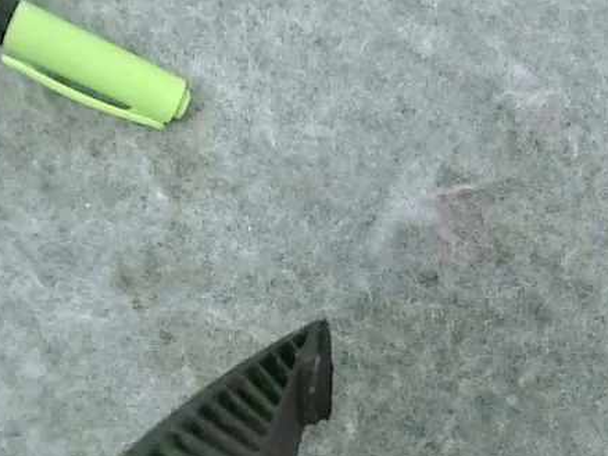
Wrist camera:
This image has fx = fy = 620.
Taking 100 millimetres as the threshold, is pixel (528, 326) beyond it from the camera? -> yes
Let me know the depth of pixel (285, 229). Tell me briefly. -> Approximately 160 millimetres.
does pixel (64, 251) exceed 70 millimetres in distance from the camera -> yes
